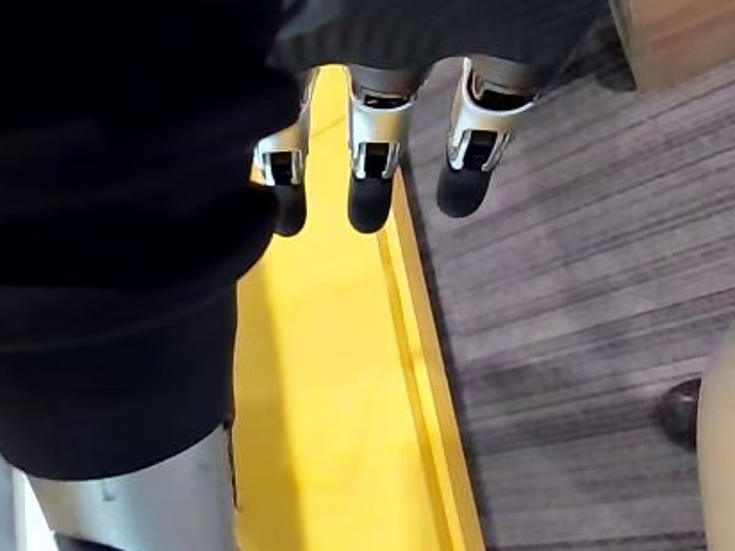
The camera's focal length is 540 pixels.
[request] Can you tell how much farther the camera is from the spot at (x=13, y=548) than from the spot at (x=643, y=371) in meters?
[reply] 0.178 metres
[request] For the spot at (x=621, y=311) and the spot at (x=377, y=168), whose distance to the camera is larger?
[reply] the spot at (x=621, y=311)
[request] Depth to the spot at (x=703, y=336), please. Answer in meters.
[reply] 0.568 metres
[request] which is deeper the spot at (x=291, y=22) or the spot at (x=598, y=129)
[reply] the spot at (x=598, y=129)
